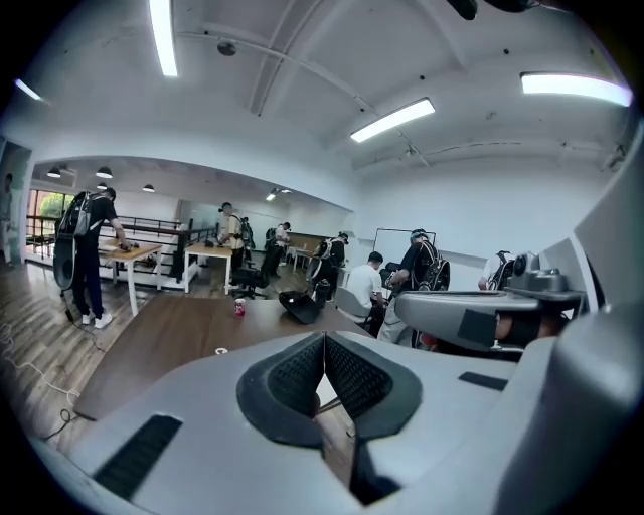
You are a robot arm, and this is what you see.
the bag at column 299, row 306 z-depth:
3.1 feet
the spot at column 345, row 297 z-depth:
5.3 feet
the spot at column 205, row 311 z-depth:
2.2 feet
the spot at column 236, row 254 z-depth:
8.8 feet
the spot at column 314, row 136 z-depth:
9.0 feet
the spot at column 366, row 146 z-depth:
8.7 feet
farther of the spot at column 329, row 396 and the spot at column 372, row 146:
The spot at column 372, row 146
